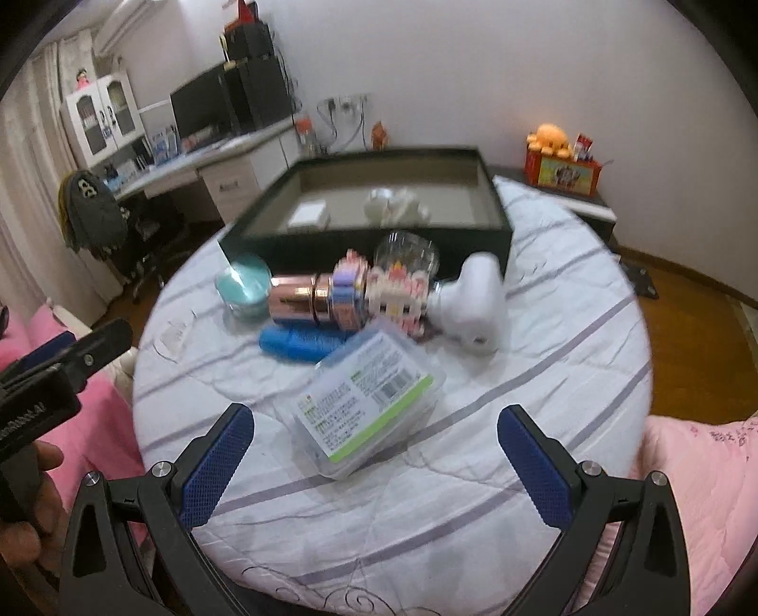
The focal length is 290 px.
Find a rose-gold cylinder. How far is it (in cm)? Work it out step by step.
Position in the image: (290, 298)
Edge pixels: (291, 322), (292, 276)
Size in the image = sqrt((292 - 291)**2 + (322 - 276)**2) = 46 px
Real size ~ 3.6 cm
Depth = focal length * real size / size in the image = 290 * 3.6 / 46 = 22.7 cm
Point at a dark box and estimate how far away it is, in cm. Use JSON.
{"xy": [451, 180], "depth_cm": 38.5}
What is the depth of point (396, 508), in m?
0.140
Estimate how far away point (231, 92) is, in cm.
86.9
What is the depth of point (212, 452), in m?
0.074
